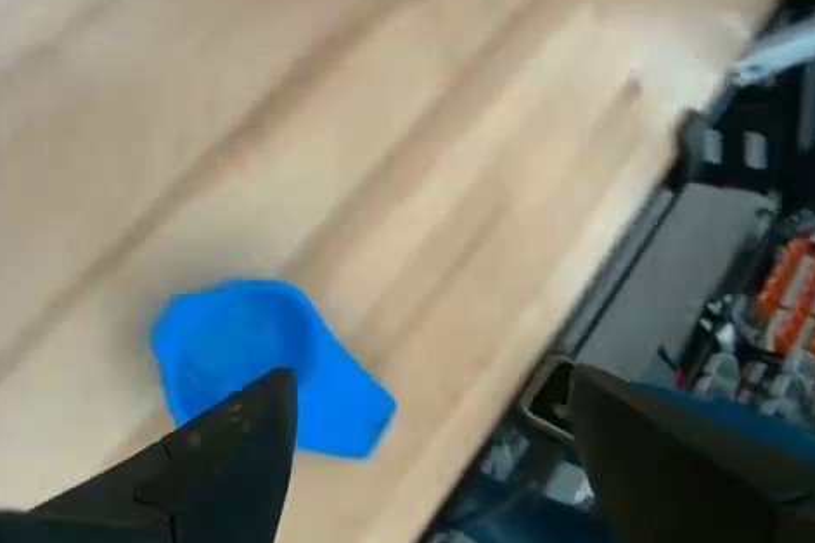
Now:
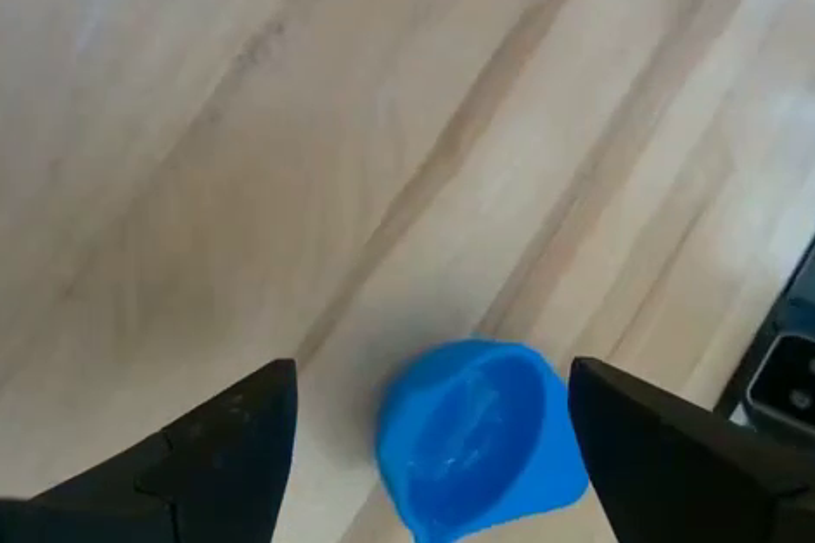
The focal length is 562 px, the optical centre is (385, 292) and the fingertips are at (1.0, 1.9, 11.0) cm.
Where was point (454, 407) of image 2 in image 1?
[223, 319]
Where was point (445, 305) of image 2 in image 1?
[242, 253]
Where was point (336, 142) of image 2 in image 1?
[156, 98]
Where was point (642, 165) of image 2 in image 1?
[432, 180]
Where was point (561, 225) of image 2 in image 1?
[356, 212]
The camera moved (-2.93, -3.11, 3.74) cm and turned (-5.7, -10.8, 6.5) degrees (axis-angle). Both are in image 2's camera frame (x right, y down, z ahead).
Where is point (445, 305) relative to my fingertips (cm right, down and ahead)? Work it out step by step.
Same point in image 1: (242, 253)
Lens distortion: small
Without the rotation = (242, 253) rotated by (5.7, 10.8, -6.5) degrees = (343, 209)
Parallax in x = 343 − 445 = -102 px
Pixels from centre = 343 − 385 = -42 px
Depth = (focal length × move right − pixels from centre × move ahead) ÷ parallax = (562 × (-2.93) − (-42) × 3.74) ÷ (-102) = (-1646.66 − (-157.08)) ÷ (-102) = -1489.58 ÷ (-102) = 14.6 cm
Right of the camera = (x − centre x) × depth ÷ focal length = (445 − 385) × 14.6 ÷ 562 = 1.6 cm
Down from the camera = (y − centre y) × depth ÷ focal length = (305 − 292) × 14.6 ÷ 562 = 0.3 cm
Offset = (right, down, depth) − fingertips = (1.6, 0.3, 14.6) − (1.0, 1.9, 11.0) = (0.6, -1.6, 3.6) cm
If I closed now, would that point be between the fingertips? no
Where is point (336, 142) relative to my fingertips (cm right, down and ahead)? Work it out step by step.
Same point in image 1: (156, 98)
Lens distortion: small
Without the rotation = (156, 98) rotated by (5.7, 10.8, -6.5) degrees = (243, 68)
Parallax in x = 243 − 336 = -93 px
Pixels from centre = 243 − 385 = -142 px
Depth = (focal length × move right − pixels from centre × move ahead) ÷ parallax = (562 × (-2.93) − (-142) × 3.74) ÷ (-93) = (-1646.66 − (-531.08)) ÷ (-93) = -1115.58 ÷ (-93) = 12.0 cm
Right of the camera = (x − centre x) × depth ÷ focal length = (336 − 385) × 12.0 ÷ 562 = -1.0 cm
Down from the camera = (y − centre y) × depth ÷ focal length = (142 − 292) × 12.0 ÷ 562 = -3.2 cm
Offset = (right, down, depth) − fingertips = (-1.0, -3.2, 12.0) − (1.0, 1.9, 11.0) = (-2.0, -5.1, 1.0) cm
If I closed now, would that point be between the fingertips? no
